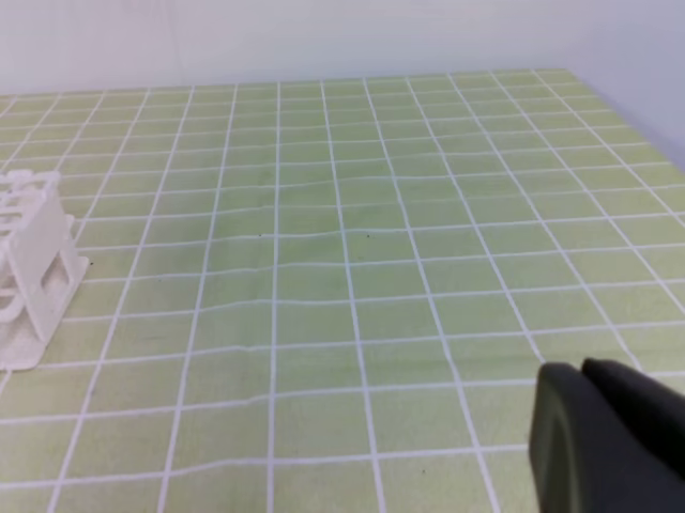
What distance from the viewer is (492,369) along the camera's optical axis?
34.2 cm

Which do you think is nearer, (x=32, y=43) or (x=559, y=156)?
(x=559, y=156)

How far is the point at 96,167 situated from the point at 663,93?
645mm

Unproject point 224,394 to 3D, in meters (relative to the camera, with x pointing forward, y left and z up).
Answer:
(0.330, 0.054, -0.061)

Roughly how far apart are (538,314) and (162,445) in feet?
0.72

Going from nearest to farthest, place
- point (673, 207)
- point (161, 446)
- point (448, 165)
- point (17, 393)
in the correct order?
point (161, 446), point (17, 393), point (673, 207), point (448, 165)

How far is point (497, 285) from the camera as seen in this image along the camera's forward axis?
1.326 feet

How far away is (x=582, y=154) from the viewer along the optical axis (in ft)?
1.84

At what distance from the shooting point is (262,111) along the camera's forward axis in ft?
2.17

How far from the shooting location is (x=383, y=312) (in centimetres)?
38.3

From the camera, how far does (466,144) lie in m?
0.58

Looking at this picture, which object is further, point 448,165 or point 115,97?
point 115,97

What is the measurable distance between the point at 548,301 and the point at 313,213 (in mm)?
184

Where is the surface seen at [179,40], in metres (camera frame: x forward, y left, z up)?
(0.720, 0.167, 0.258)

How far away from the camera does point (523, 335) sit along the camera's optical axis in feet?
1.20

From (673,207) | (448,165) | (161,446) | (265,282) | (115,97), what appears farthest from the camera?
(115,97)

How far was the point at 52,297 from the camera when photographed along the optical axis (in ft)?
1.24

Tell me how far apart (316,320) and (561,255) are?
17.3 cm

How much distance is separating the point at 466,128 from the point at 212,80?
1.000ft

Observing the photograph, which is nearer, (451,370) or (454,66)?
(451,370)

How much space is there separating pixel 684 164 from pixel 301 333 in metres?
0.61

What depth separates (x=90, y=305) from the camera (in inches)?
15.62

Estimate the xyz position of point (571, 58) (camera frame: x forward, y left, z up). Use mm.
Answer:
(752, -274, 249)
